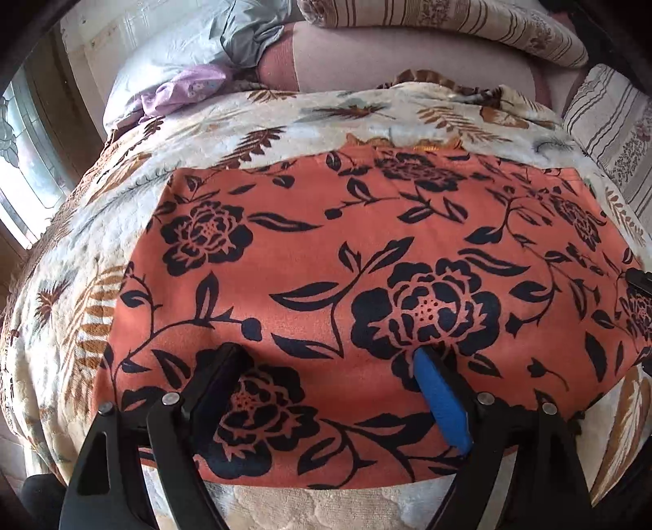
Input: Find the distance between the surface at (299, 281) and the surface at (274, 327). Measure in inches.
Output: ~1.1 inches.
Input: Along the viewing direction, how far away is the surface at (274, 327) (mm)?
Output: ~112 millimeters.
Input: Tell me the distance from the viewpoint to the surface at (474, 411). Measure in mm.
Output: ~63 millimeters.
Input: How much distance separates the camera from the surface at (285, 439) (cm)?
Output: ~8.8 centimeters.
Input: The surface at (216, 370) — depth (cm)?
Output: ~8.6 centimeters.
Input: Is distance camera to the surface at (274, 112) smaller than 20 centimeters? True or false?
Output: False.
